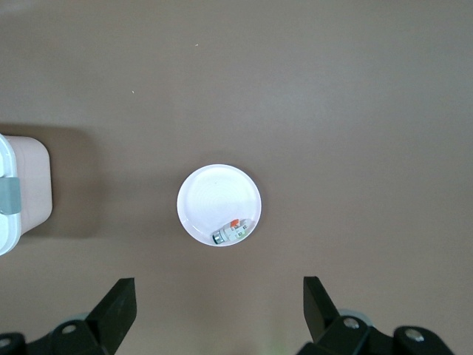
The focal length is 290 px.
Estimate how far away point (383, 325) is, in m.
0.678
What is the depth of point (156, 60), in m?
0.599
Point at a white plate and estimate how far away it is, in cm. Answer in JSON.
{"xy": [217, 195], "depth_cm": 63.8}
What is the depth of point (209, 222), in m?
0.648
